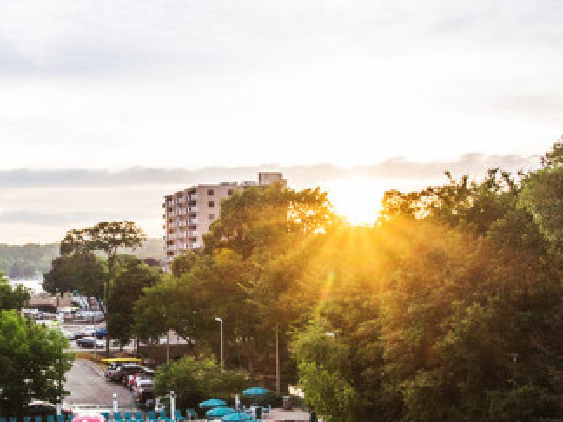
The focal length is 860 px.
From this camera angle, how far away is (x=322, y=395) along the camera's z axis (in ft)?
115

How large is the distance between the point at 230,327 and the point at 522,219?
36.2m

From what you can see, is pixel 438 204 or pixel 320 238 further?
pixel 320 238

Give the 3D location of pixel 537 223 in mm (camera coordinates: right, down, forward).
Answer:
(8266, 444, 28444)

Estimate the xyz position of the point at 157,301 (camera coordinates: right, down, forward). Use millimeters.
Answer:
(-9780, 7128, 66669)

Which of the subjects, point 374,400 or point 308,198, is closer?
point 374,400

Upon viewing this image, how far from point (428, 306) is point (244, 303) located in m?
33.4

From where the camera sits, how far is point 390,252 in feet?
108

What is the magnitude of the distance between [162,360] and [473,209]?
1942 inches

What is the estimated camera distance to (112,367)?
70253 mm

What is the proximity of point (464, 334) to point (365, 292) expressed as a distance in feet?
22.6

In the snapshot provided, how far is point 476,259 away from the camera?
29781 mm

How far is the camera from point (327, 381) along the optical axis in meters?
34.2

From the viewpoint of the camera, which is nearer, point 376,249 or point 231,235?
point 376,249

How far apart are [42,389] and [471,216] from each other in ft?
90.8

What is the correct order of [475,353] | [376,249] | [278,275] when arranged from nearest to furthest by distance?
[475,353] → [376,249] → [278,275]

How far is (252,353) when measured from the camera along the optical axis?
209 feet

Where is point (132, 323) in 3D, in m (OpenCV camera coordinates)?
(-12.77, 9.72, 72.56)

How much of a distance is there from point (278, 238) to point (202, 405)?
900 inches

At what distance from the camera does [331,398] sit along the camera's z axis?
34435 mm

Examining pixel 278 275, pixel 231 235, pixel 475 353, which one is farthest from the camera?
pixel 231 235

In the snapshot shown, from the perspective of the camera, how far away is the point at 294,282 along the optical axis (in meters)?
57.5
